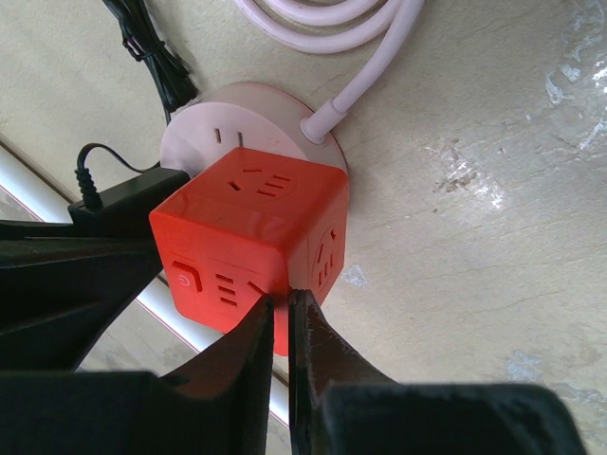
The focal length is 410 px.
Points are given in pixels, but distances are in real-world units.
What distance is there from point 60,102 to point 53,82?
0.045 feet

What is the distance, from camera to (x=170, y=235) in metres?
0.15

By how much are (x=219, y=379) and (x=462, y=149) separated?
146 mm

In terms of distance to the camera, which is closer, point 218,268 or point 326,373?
point 326,373

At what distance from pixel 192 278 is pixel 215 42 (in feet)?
0.39

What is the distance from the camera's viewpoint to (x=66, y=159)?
12.34 inches

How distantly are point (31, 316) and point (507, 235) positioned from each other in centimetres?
19.5

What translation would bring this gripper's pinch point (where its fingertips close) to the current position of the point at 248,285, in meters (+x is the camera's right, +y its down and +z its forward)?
(-0.015, -0.004, 0.001)

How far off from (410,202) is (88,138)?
0.740 ft

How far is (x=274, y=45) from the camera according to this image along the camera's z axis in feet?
0.62

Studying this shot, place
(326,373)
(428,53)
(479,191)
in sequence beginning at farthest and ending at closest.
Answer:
1. (479,191)
2. (428,53)
3. (326,373)

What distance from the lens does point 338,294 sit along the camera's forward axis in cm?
26.3

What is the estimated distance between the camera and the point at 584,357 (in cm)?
20.8

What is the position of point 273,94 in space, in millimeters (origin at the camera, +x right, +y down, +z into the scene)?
(-14, -62, 192)

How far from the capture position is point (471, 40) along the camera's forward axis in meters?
0.15

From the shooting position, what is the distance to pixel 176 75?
21.3 centimetres

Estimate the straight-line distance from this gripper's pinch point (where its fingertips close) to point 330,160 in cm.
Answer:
7.6

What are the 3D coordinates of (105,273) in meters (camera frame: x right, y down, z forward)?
(-0.076, 0.018, 0.158)

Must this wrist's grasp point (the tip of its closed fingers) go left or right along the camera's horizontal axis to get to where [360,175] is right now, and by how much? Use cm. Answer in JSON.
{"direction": "right", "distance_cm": 3.4}

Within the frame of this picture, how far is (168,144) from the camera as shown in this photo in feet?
0.69

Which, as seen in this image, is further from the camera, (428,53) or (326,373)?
(428,53)

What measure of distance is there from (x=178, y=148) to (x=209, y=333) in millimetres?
182

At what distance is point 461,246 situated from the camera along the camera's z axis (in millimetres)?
203

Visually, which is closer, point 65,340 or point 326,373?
point 326,373

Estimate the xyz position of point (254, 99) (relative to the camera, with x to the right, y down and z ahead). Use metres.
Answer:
(-0.022, -0.058, 0.186)

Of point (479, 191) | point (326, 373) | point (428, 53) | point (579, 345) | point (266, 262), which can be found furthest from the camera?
point (579, 345)

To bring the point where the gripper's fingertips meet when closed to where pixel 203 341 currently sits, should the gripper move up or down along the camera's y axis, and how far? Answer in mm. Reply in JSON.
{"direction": "down", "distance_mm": 68}
